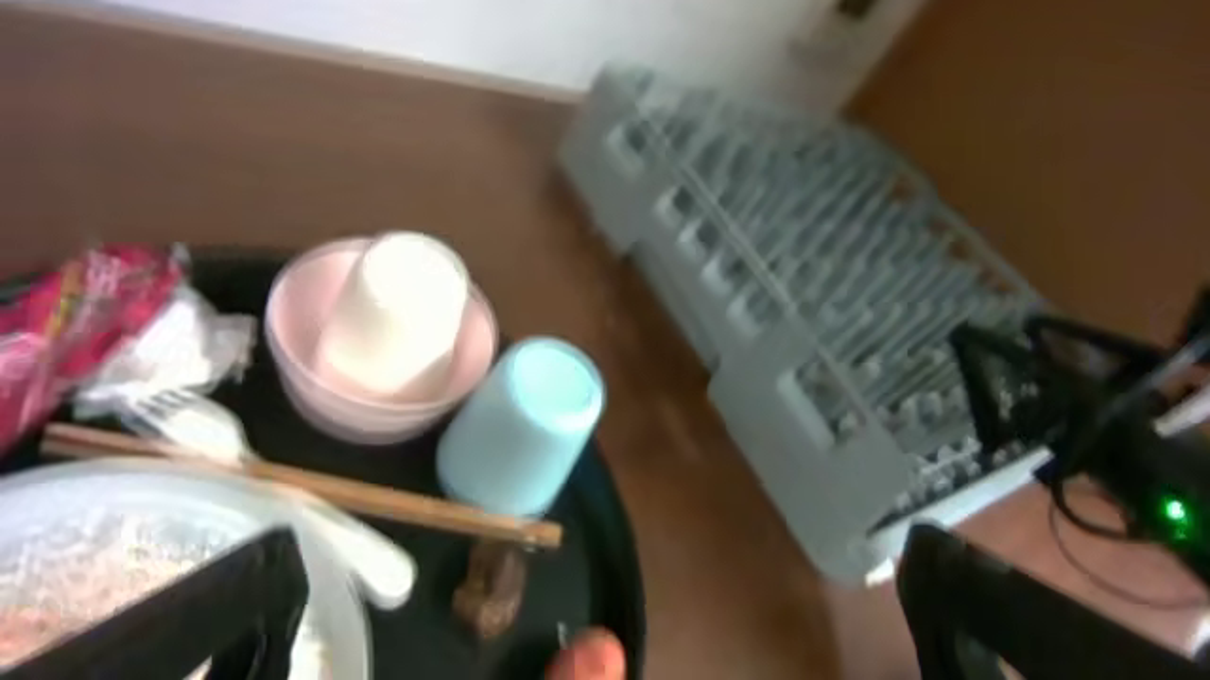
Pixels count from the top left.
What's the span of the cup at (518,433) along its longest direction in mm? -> approx. 100 millimeters
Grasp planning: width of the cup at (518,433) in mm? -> approx. 62 millimeters
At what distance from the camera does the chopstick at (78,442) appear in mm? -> approx. 267 millimeters
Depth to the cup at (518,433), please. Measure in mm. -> approx. 299 millimeters
